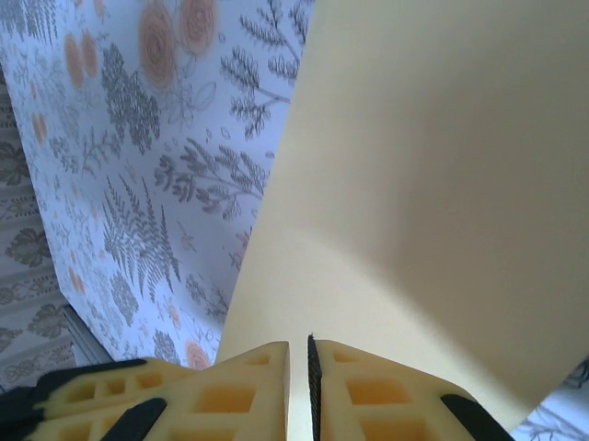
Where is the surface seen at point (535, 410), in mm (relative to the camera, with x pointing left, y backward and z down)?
(-58, -87, 47)

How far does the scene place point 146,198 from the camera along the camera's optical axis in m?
0.234

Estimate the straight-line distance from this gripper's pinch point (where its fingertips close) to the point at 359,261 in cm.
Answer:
3.8

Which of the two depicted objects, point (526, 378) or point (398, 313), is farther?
point (398, 313)

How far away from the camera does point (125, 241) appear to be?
0.942 feet

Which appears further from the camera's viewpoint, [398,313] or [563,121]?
[398,313]

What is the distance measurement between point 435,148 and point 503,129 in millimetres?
16

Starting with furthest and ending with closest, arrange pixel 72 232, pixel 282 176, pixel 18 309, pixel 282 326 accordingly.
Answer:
pixel 18 309 → pixel 72 232 → pixel 282 326 → pixel 282 176

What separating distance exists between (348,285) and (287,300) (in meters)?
0.037

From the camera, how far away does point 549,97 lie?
0.071 meters

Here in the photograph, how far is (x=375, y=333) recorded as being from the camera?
120 mm

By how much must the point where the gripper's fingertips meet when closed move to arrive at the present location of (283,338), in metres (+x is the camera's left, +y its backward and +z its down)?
(0.007, -0.066, 0.017)

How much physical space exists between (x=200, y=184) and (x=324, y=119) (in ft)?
0.288

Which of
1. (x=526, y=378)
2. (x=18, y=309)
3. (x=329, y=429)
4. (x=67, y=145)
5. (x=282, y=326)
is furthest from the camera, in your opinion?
(x=18, y=309)

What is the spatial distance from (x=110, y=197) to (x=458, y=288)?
0.905 ft

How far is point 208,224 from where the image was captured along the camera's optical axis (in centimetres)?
18.3

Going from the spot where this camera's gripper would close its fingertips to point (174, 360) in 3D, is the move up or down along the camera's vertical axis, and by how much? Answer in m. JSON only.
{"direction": "down", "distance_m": 0.071}

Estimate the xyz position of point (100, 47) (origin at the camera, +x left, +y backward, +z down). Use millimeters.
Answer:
(128, -232, -113)

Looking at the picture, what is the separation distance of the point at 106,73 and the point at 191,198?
0.120 m

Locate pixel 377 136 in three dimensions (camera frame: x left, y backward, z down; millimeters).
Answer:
(-23, -102, -24)

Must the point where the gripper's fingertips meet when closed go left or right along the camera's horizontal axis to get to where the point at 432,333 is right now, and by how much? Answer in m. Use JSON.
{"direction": "right", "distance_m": 0.038}

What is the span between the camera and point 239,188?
0.510ft

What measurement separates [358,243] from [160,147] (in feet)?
0.452

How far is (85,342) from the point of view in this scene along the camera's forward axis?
1.834 feet

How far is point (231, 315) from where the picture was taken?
0.612 ft

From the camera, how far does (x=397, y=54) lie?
0.092m

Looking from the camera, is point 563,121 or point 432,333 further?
point 432,333
